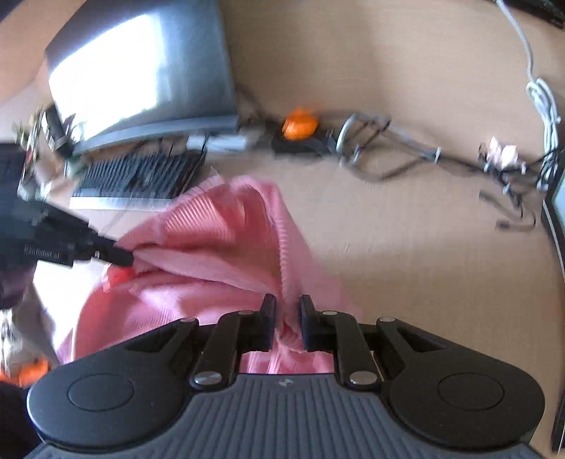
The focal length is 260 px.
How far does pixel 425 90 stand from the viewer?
1.037ft

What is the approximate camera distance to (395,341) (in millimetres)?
72

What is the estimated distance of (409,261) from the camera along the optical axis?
0.25 m

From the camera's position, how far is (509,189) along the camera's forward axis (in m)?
0.28

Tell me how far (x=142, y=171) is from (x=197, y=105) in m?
0.18

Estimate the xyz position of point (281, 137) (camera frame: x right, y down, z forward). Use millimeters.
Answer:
(-10, -174, 430)

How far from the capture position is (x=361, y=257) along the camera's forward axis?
0.26m

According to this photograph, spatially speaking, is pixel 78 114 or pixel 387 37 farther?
pixel 78 114

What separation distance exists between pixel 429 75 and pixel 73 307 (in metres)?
0.62

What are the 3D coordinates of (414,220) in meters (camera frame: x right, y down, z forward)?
(0.148, -0.022, 0.285)

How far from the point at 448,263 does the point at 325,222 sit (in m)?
0.14

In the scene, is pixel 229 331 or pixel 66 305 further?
pixel 66 305

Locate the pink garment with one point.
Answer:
[219, 247]

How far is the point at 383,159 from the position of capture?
14.48 inches

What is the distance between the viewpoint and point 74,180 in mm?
608

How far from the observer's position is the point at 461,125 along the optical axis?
12.59 inches

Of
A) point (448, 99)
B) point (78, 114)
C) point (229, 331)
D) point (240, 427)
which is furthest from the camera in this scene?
point (78, 114)

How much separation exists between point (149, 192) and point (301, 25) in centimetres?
37.6
